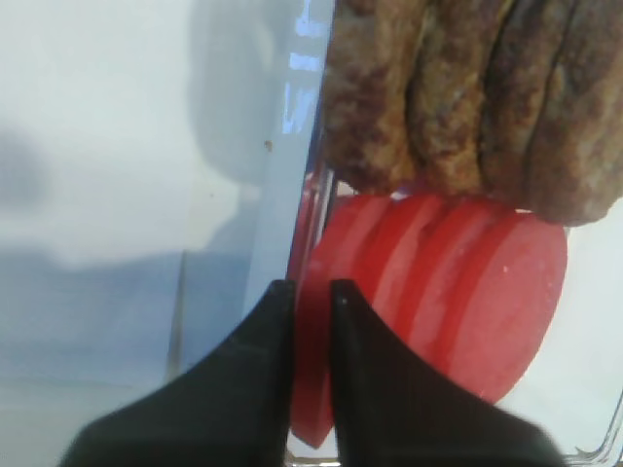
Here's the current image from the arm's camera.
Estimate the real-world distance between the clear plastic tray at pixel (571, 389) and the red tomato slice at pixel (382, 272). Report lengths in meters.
0.160
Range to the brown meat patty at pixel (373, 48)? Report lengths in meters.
0.090
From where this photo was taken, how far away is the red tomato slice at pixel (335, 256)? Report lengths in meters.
0.125
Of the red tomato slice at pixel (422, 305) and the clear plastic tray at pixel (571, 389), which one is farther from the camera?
clear plastic tray
